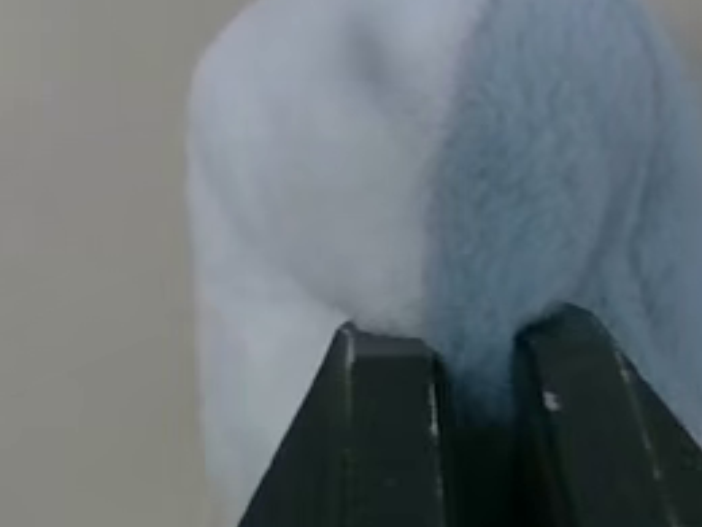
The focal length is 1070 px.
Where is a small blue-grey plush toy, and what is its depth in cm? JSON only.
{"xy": [452, 131], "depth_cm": 8.6}
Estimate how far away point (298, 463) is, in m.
0.072
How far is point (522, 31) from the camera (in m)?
0.088
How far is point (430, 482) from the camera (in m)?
0.068
